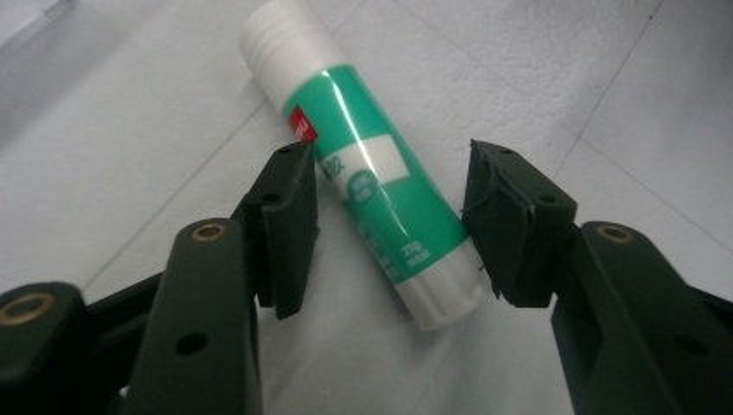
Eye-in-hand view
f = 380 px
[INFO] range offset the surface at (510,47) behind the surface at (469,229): 46 millimetres
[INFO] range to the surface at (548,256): 73 millimetres
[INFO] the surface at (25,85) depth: 110 millimetres
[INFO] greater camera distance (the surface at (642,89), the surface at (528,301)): The surface at (642,89)
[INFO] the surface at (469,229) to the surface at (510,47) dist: 85 millimetres
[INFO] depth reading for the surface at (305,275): 86 millimetres
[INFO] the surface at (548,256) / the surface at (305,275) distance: 52 millimetres
